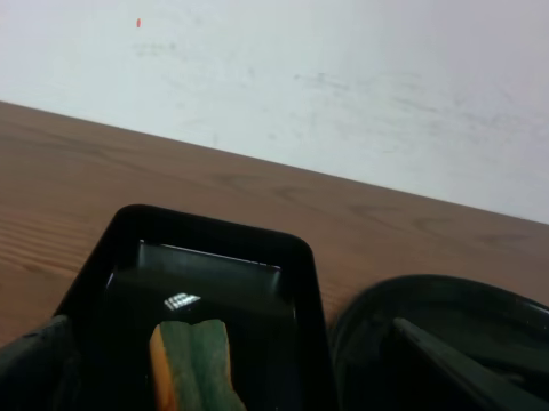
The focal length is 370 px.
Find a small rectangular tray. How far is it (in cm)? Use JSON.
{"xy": [183, 267], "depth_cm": 35.1}
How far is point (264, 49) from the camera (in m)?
0.51
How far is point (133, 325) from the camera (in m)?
0.29
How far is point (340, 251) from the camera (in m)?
0.43
